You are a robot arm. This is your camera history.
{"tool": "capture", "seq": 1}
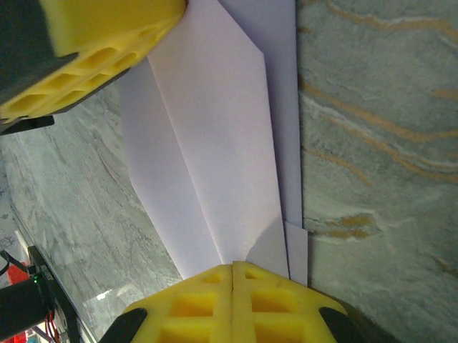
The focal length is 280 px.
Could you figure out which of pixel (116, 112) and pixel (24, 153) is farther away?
pixel (24, 153)
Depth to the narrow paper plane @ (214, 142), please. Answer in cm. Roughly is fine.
9 cm
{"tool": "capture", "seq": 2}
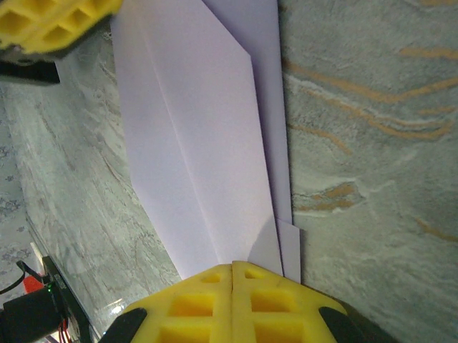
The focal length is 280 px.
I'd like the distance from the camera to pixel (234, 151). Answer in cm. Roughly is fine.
8 cm
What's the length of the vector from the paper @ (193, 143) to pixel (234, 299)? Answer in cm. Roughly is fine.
5 cm
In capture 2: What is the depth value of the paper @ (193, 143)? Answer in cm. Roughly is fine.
10 cm
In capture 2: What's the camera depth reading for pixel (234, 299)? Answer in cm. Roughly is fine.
7 cm
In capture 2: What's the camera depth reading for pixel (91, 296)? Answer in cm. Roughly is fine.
28 cm
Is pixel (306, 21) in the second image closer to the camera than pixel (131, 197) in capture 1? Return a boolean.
true
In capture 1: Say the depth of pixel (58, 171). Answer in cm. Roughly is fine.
25 cm
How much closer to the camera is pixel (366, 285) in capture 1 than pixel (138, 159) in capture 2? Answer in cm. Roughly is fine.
7 cm
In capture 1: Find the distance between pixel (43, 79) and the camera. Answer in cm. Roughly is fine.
7 cm
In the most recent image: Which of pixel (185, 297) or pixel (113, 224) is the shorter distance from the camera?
pixel (185, 297)
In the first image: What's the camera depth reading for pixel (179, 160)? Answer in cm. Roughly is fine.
11 cm
